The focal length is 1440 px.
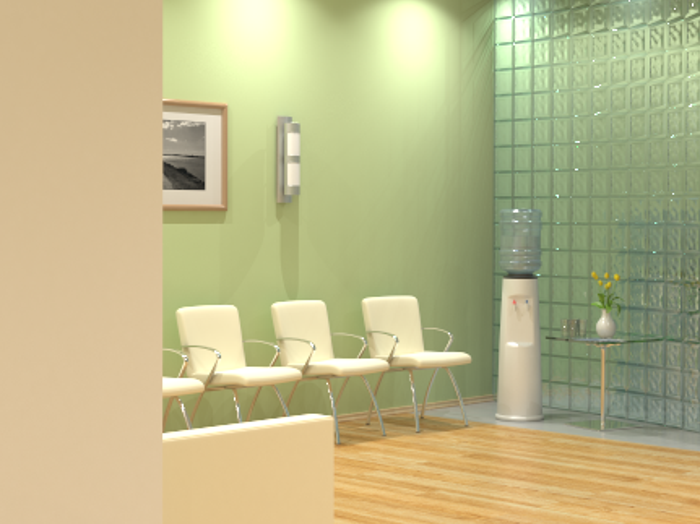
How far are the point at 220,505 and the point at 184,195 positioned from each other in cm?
465

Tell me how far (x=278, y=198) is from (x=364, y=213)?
0.83 metres

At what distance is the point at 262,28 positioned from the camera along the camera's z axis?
960 centimetres

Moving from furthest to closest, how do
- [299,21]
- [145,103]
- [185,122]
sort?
[299,21] > [185,122] > [145,103]

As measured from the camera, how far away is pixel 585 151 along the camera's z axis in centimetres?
1052

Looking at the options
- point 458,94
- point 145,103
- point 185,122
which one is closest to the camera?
point 145,103

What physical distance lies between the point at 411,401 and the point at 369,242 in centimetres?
126

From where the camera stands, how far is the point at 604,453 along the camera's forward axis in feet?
28.7

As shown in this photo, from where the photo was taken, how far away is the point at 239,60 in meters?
9.48

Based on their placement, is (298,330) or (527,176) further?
(527,176)

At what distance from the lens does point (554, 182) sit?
10772 millimetres

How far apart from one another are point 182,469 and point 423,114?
6.39m

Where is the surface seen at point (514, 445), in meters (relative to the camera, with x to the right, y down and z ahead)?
(1.04, 1.16, 9.09)

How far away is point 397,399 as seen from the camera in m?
10.6

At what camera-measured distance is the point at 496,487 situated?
768cm

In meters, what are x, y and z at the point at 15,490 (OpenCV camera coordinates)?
(-0.85, 0.58, 3.75)

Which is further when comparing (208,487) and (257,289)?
(257,289)

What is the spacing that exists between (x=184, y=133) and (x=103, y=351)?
5.38 metres

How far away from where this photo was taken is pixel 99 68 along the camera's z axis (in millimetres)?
3889

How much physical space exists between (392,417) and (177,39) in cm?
314

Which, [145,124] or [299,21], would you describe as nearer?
[145,124]

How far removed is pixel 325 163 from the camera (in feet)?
32.9

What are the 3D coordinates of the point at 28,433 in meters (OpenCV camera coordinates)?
(-0.82, 0.44, 3.77)
